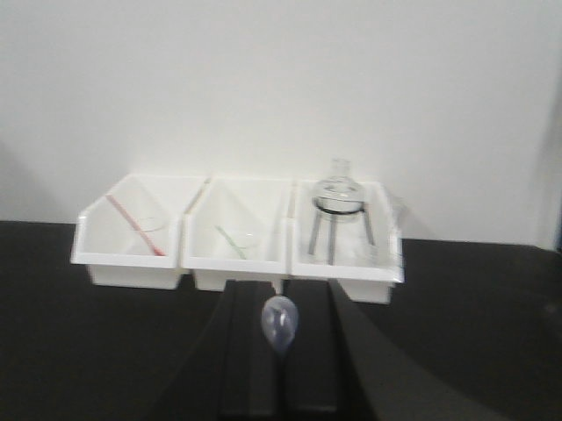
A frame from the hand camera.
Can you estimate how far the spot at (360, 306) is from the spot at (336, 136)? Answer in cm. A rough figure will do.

30 centimeters

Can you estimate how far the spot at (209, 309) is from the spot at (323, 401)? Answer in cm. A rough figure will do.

57 centimeters

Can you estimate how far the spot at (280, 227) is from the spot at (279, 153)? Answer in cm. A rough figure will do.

19 centimeters

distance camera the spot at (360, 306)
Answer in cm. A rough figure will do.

63 centimeters

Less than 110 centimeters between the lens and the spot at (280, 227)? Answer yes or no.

Yes

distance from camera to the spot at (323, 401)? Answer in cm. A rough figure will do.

8 centimeters

